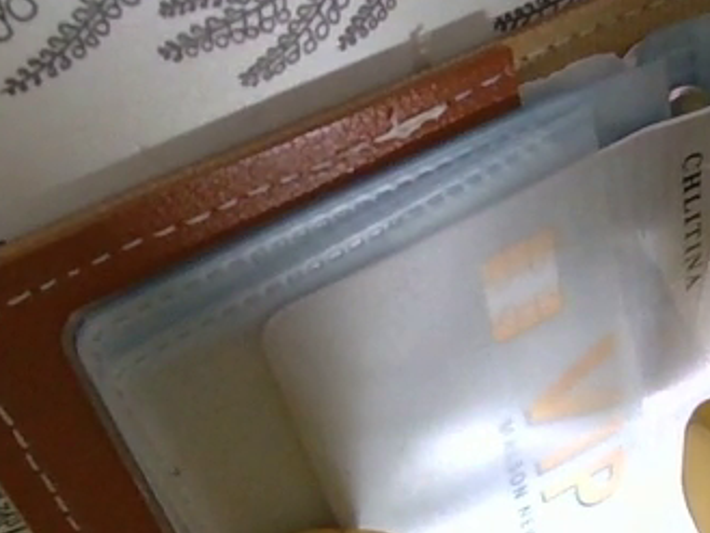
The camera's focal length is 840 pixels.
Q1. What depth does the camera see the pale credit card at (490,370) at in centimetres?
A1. 9.1 cm

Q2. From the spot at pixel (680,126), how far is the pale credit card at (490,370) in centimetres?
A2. 3.3 cm

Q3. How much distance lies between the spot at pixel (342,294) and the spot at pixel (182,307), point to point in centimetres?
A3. 1.5 cm

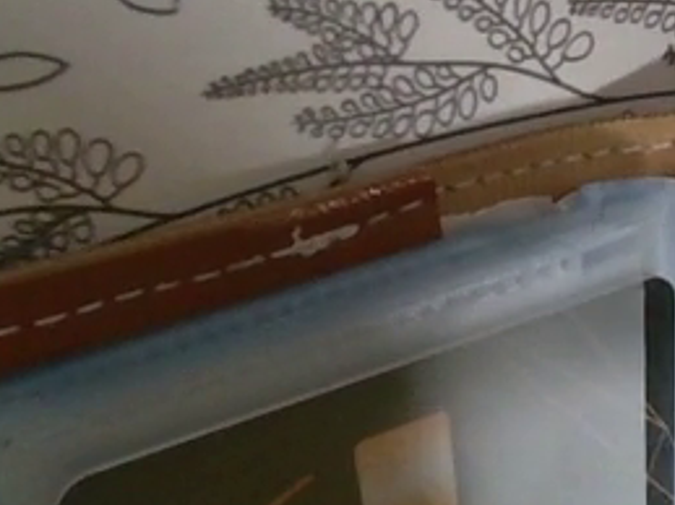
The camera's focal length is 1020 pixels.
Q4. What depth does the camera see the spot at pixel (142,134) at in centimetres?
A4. 7.8 cm

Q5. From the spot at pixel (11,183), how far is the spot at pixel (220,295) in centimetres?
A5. 1.7 cm

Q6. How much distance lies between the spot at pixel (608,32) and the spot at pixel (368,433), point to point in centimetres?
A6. 4.3 cm

